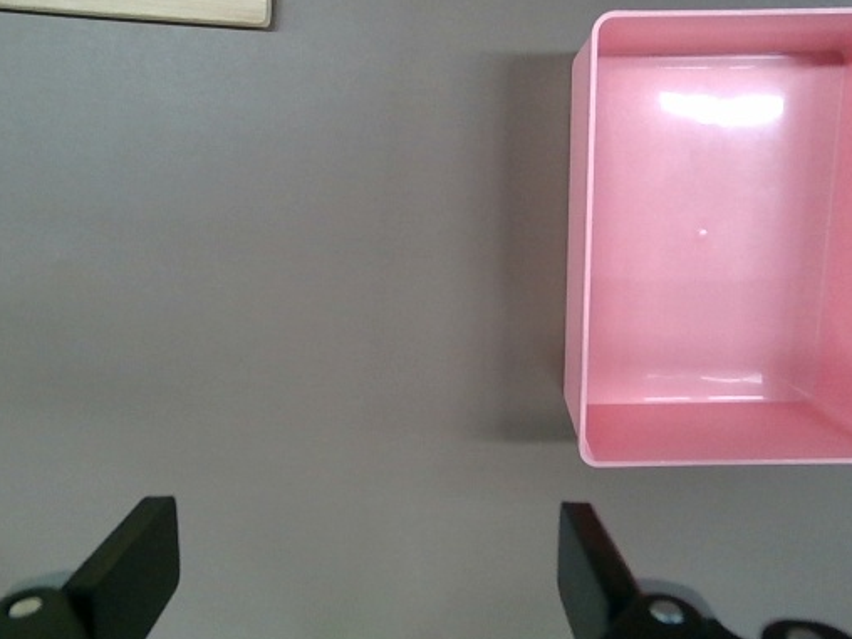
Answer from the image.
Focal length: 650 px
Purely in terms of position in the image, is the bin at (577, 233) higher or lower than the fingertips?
higher
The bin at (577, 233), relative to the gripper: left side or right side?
right
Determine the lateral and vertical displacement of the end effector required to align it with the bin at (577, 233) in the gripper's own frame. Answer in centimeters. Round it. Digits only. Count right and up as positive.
[14, 5]
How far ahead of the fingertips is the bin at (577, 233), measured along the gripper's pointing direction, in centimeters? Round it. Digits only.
34
